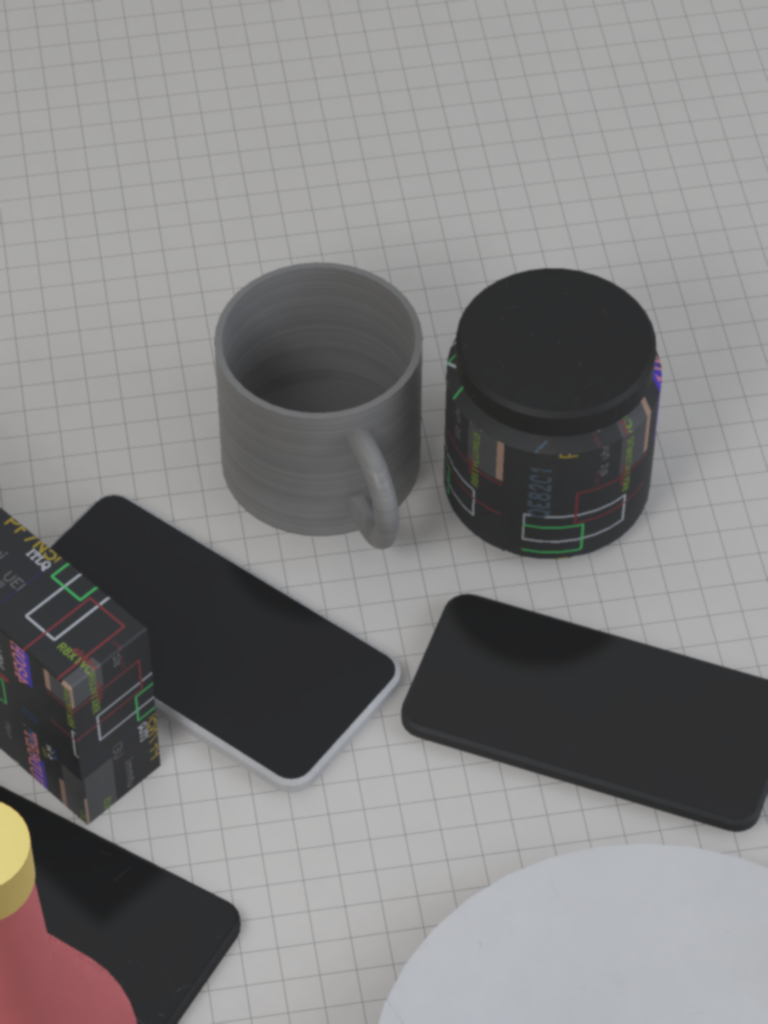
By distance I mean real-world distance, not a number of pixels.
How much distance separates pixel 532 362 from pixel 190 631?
176 mm

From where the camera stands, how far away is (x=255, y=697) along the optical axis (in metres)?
1.237

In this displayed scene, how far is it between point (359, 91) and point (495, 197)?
0.304 ft

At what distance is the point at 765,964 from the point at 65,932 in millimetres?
262

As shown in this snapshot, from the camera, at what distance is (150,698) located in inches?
46.74

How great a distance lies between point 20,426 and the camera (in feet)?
4.377

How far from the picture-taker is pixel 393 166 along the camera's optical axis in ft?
4.694

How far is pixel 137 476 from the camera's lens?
51.86 inches

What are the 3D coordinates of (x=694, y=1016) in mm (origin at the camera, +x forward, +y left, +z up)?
(1154, -115, -187)

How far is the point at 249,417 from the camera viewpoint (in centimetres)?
125.3

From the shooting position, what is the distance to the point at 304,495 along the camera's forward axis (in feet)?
4.188

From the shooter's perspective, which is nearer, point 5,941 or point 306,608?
point 5,941

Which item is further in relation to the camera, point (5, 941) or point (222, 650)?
point (222, 650)

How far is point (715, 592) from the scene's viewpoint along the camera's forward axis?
128.0cm

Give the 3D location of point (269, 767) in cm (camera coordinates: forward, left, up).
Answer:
(121.7, 4.5, -10.0)

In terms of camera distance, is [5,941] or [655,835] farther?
[655,835]

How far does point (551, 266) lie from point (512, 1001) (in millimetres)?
377
